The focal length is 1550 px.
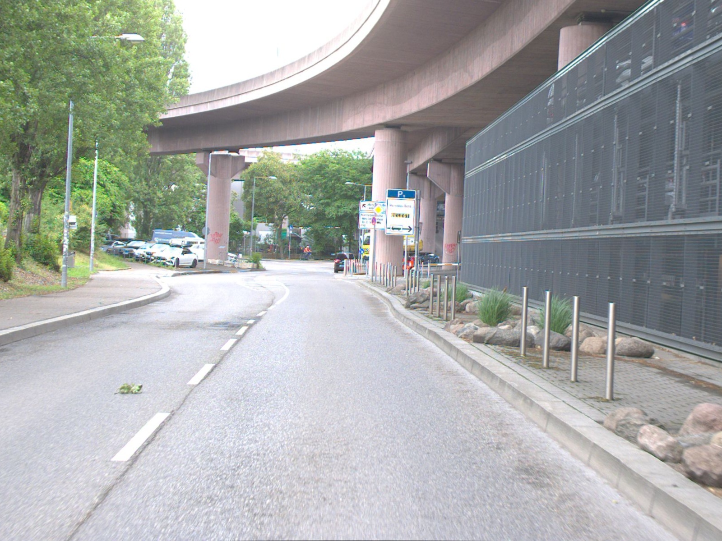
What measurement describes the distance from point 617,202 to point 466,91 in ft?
131

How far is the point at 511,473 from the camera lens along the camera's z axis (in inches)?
418

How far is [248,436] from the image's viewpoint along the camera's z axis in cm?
1234

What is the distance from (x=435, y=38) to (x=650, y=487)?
6118cm

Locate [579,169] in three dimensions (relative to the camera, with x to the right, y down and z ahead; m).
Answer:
(5.12, -2.35, 36.26)

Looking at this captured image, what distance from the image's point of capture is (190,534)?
8084mm

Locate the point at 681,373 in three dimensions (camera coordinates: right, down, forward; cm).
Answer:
(409, 131, 1981)

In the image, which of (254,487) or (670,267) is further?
(670,267)

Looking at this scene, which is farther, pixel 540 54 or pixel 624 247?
pixel 540 54

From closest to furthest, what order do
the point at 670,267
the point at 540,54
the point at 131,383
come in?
1. the point at 131,383
2. the point at 670,267
3. the point at 540,54

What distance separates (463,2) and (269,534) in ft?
171

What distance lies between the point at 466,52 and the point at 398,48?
4.43 m

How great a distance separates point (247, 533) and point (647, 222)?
68.4 feet

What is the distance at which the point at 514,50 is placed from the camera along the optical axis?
57740 mm

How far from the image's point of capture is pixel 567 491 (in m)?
9.86

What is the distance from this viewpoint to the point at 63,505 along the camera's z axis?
899 centimetres

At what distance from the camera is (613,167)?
3166cm

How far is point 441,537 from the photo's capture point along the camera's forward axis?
8.08 metres

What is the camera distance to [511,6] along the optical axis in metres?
58.3

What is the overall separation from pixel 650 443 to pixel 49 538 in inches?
195

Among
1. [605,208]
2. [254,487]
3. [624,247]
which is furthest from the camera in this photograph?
[605,208]

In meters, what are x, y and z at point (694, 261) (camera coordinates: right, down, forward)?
(5.16, -0.13, 24.02)

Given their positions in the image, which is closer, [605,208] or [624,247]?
[624,247]
